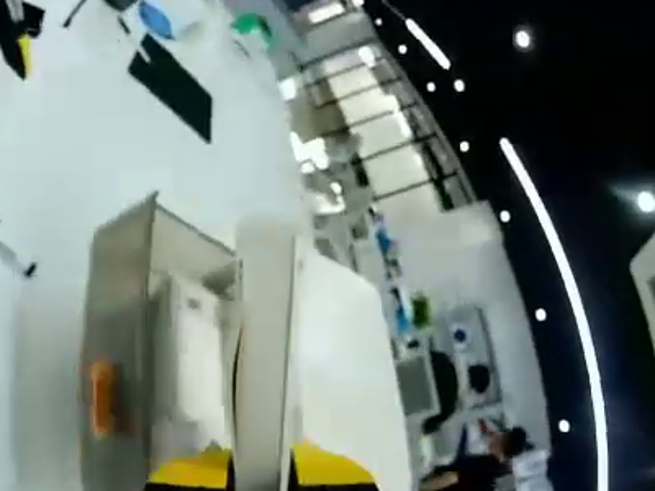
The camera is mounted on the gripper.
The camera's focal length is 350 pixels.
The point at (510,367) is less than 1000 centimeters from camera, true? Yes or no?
yes
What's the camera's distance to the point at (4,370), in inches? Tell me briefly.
The distance from the camera to the point at (4,370) is 7.2 inches.
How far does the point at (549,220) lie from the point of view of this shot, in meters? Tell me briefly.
The point at (549,220) lies at roughly 3.118 meters from the camera.
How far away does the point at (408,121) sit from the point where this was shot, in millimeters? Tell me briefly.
The point at (408,121) has a depth from the camera of 6022 millimeters.
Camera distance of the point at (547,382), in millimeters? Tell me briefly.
The estimated depth of the point at (547,382) from the camera is 4135 millimeters.
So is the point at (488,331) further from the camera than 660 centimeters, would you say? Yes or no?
no
